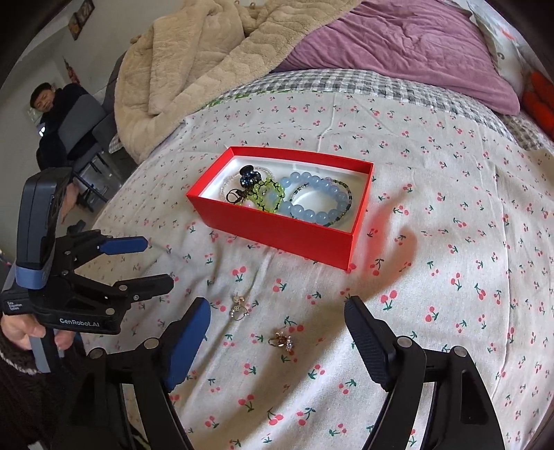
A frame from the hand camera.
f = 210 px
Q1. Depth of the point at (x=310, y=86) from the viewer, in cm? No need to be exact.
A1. 36

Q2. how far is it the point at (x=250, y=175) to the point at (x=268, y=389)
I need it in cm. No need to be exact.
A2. 21

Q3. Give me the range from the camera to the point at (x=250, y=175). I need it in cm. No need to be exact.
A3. 22

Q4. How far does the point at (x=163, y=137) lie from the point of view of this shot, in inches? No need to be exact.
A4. 20

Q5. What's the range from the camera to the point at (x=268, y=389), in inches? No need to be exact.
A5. 6

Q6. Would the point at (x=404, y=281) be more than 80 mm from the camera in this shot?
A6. Yes

